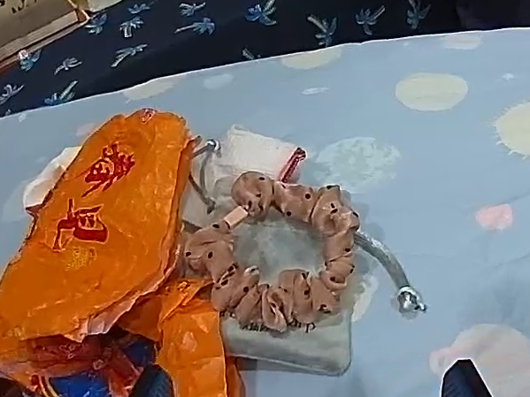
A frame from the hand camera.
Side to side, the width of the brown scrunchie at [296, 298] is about 0.07 m.
